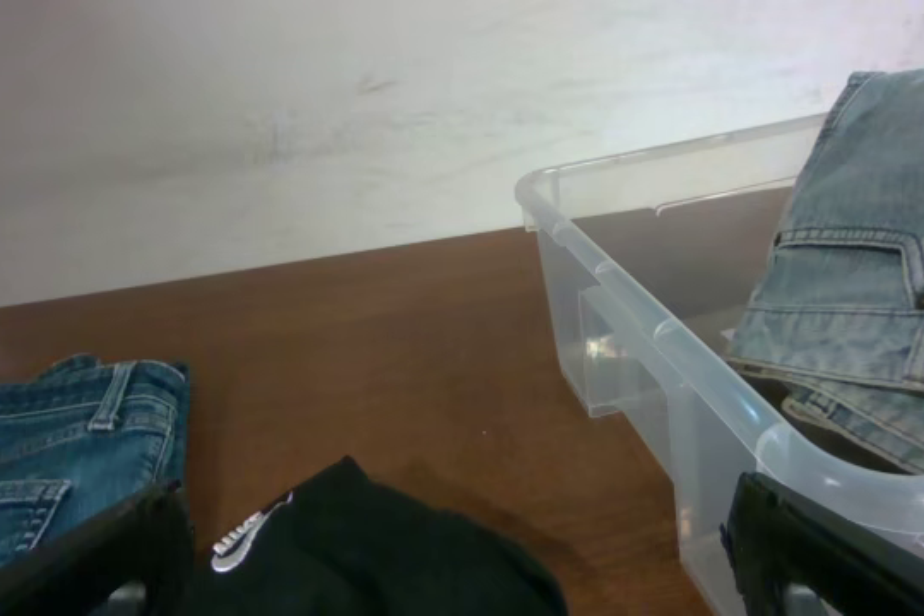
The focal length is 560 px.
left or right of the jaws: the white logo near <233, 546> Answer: left
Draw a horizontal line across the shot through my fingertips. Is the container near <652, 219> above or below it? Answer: above
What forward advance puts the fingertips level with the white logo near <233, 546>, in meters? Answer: 0.095 meters
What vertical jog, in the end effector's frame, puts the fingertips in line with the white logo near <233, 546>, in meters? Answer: 0.121 meters down
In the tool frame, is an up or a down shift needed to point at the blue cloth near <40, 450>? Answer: down
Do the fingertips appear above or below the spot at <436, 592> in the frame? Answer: above
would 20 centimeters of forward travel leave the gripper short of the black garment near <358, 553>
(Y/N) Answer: N
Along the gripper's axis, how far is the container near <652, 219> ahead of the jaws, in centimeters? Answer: 27.7 centimeters
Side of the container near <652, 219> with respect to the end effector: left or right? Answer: right
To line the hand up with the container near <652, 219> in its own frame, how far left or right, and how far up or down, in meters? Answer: 0.121 meters to the right, 0.033 meters down
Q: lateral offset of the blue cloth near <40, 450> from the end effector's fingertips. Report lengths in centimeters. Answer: 25.6 centimeters to the left
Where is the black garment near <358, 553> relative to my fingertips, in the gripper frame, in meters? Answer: 0.046 meters to the left, 0.127 meters down, 0.097 meters forward
